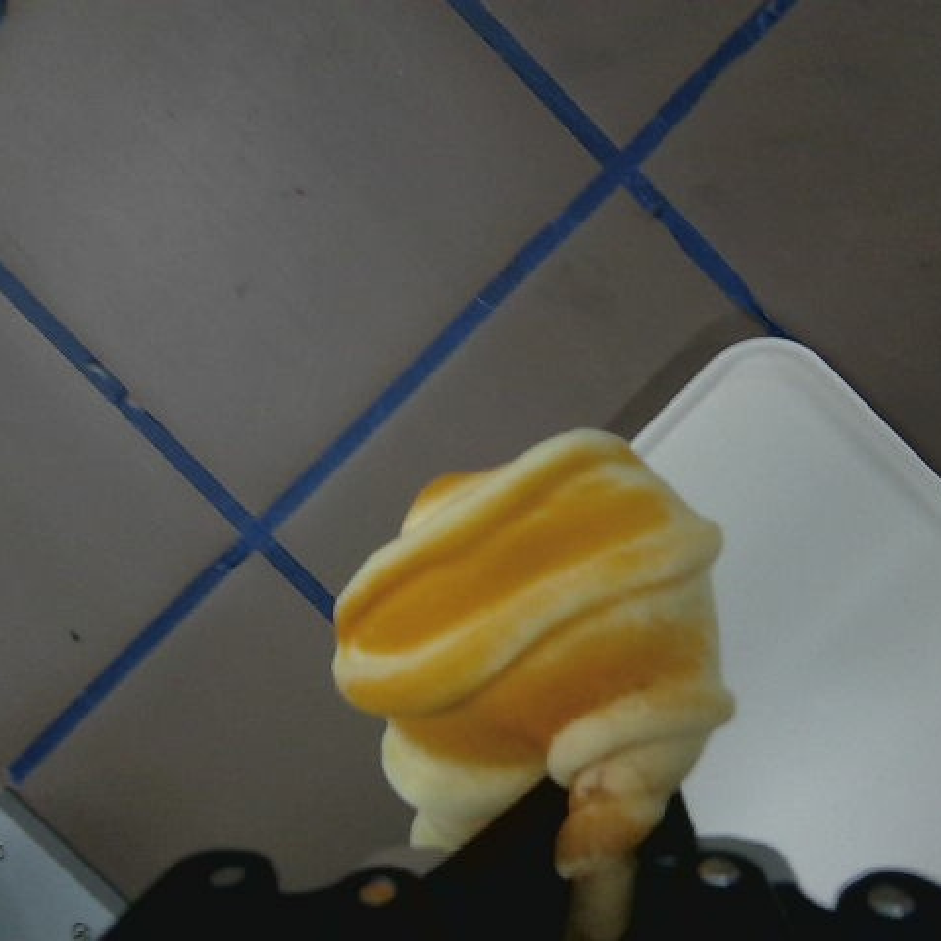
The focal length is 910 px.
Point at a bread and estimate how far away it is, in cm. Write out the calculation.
Location: (530, 638)
Edges: (361, 568), (705, 740)
Span in pixels = √((705 − 361)² + (740 − 568)²) = 385 px
Actual span ≈ 6.0 cm
Depth = focal length × actual span / span in pixels = 910 × 6.0 / 385 = 14.2 cm
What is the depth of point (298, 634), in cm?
44.0
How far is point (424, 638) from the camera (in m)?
0.139
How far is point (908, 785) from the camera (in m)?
0.429
